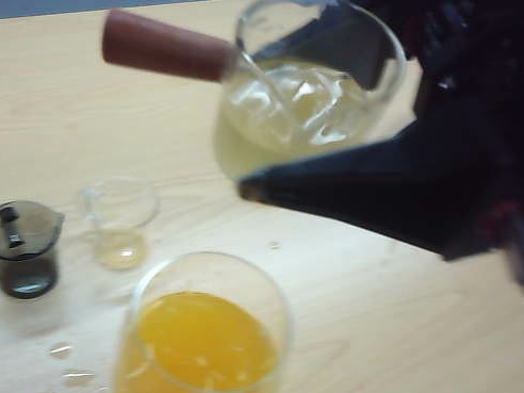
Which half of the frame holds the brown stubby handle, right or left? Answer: left
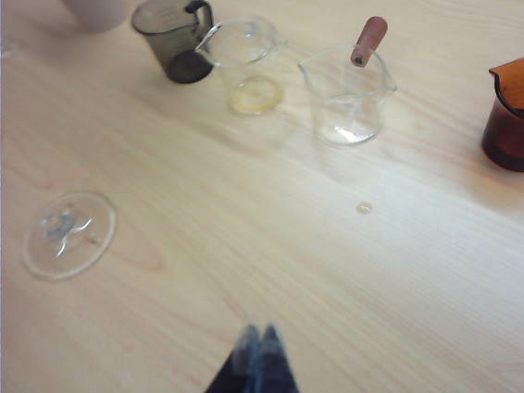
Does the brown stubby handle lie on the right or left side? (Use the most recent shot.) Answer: right
